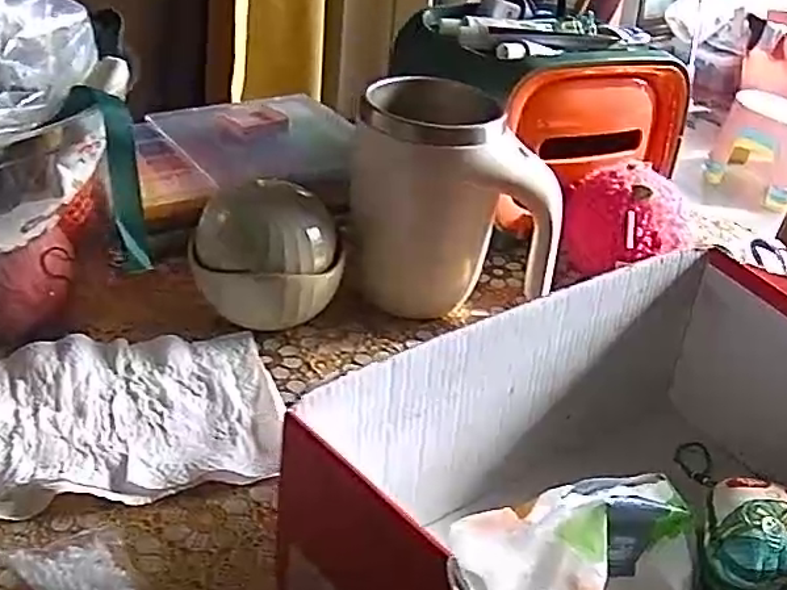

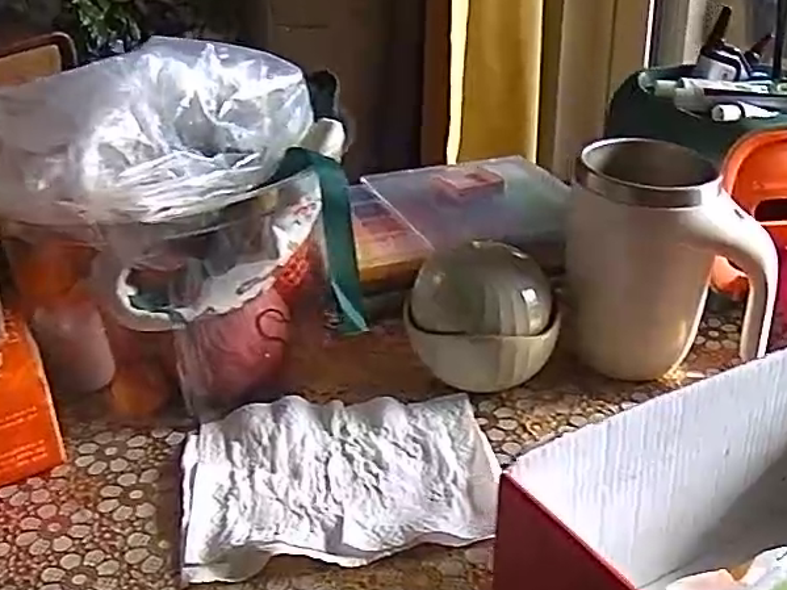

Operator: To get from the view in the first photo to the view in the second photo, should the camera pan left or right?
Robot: left
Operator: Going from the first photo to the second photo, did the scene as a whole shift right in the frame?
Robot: yes
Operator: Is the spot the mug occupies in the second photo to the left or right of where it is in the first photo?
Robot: right
